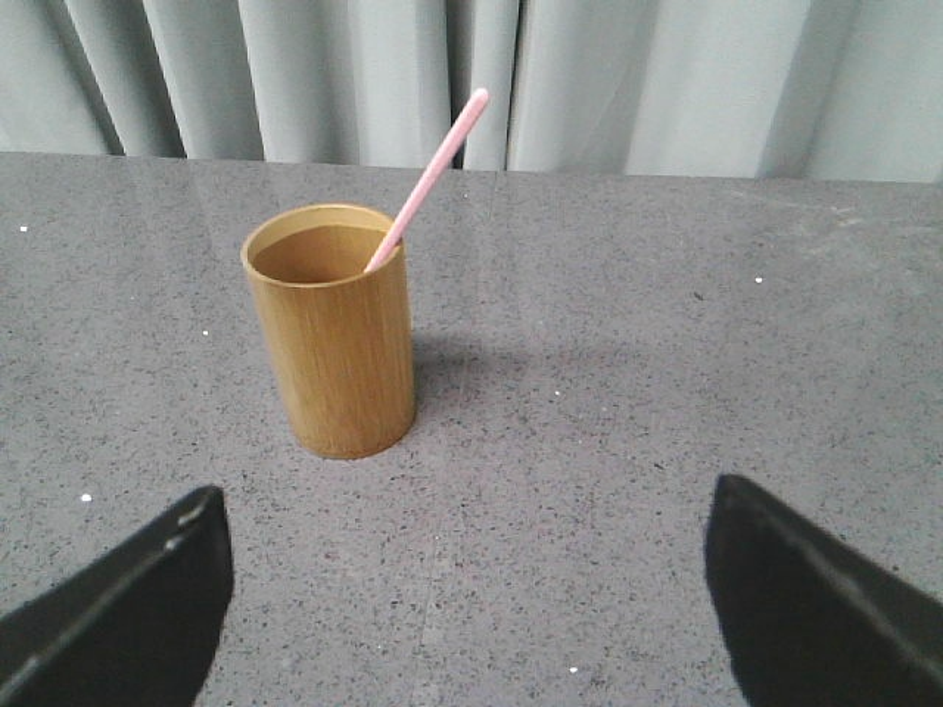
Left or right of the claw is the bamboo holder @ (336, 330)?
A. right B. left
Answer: B
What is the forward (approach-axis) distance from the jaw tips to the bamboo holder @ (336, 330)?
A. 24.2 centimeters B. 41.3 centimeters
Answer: A
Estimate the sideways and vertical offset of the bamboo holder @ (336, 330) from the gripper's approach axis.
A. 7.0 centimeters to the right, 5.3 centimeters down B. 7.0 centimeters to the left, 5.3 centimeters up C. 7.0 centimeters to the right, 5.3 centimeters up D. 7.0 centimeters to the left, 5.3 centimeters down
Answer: D
